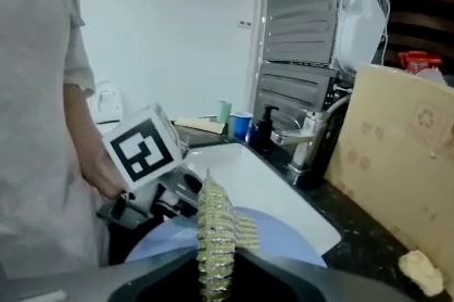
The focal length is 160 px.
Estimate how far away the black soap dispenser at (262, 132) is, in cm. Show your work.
Actual size ~ 14.3 cm
Edge pixels: (260, 151), (267, 106)
Apparent size = sqrt((267 - 260)**2 + (151 - 106)**2) = 46 px
Depth = focal length * actual size / apparent size = 160 * 14.3 / 46 = 49.7 cm
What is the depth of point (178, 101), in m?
2.173
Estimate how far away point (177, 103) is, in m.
2.183
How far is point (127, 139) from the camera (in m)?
0.148
